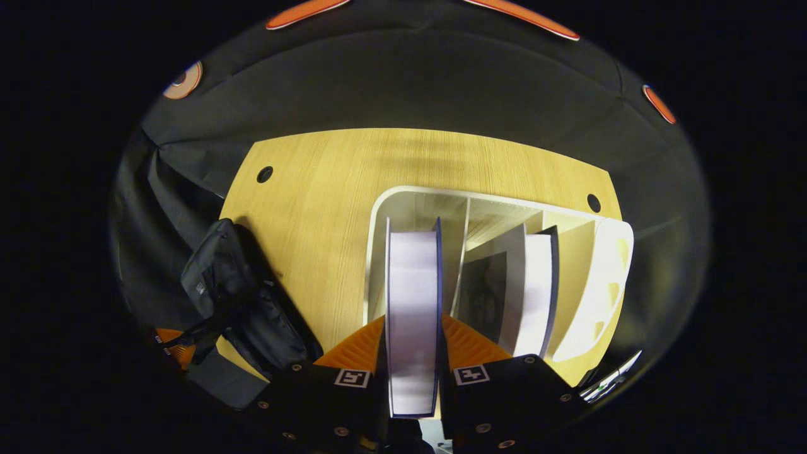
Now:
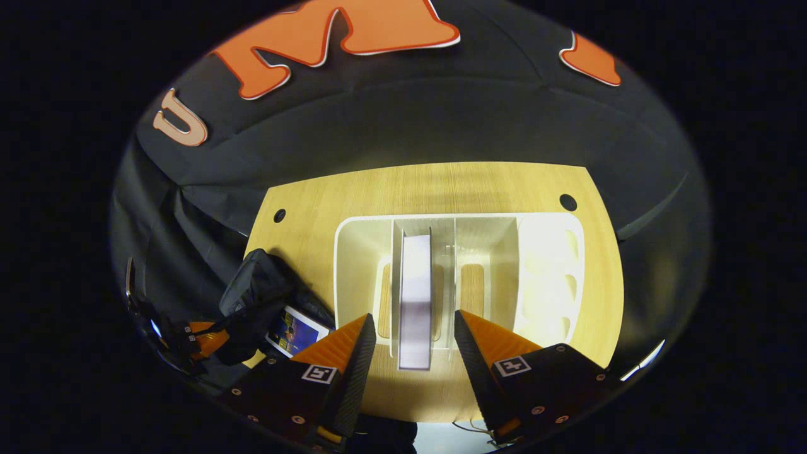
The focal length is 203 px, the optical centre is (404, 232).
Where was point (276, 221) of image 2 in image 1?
[260, 180]
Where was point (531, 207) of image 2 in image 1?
[563, 201]
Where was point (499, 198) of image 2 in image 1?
[534, 186]
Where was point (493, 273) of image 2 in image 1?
hidden
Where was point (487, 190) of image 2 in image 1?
[523, 174]
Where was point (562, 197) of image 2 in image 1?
[589, 196]
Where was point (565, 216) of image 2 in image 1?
[622, 227]
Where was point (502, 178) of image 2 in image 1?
[537, 165]
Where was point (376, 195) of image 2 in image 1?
[395, 159]
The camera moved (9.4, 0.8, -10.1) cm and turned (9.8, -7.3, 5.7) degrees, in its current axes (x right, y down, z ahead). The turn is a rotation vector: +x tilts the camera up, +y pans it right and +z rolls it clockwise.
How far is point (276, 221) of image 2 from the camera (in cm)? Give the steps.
Match in image 1: (260, 180)
Lens distortion: too large to triangulate
Depth ≈ 57.1 cm
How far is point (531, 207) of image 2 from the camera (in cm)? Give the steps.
Match in image 1: (563, 201)
Lens distortion: too large to triangulate
Depth ≈ 42.9 cm
